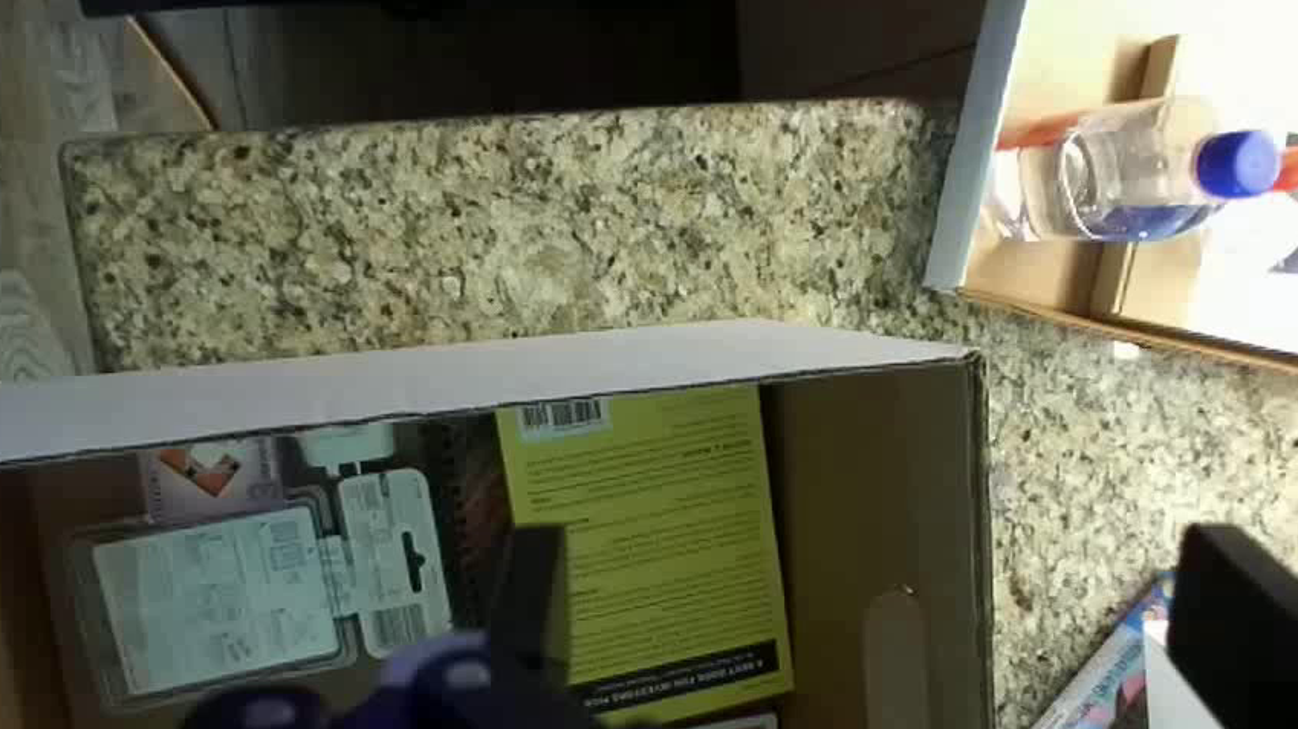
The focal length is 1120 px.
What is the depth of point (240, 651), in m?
0.58
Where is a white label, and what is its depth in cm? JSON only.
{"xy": [216, 586], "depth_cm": 57.1}
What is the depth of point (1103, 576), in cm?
73.1
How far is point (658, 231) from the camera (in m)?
0.61
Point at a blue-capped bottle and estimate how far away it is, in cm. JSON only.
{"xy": [1113, 173], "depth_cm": 55.2}
